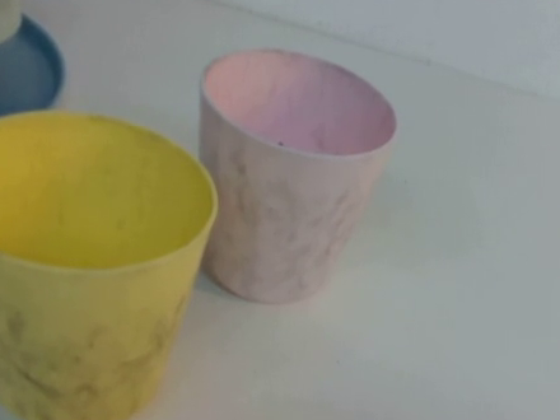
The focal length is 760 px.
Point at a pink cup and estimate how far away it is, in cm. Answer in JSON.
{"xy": [293, 171], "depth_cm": 28.6}
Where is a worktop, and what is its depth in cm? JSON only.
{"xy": [483, 303], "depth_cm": 39.2}
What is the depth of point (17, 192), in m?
0.253
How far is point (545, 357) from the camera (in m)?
0.376
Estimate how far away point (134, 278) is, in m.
0.217
